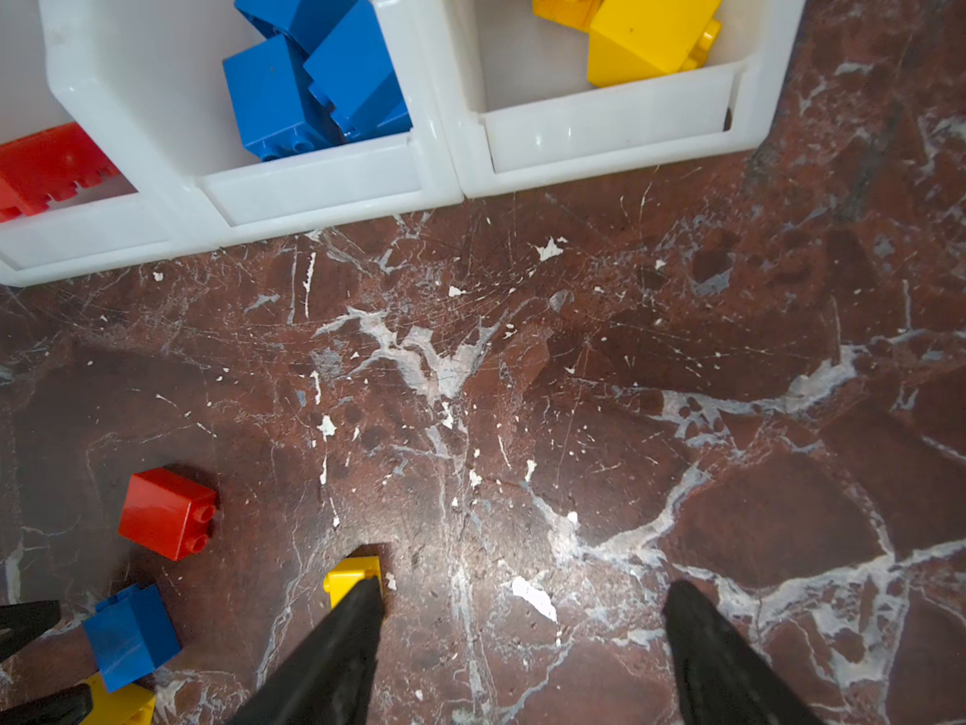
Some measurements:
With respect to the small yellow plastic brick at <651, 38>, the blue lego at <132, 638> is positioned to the left in the frame.
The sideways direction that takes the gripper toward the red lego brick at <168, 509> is left.
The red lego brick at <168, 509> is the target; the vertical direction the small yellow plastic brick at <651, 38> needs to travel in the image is down.
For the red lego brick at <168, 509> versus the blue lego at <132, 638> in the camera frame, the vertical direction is up.
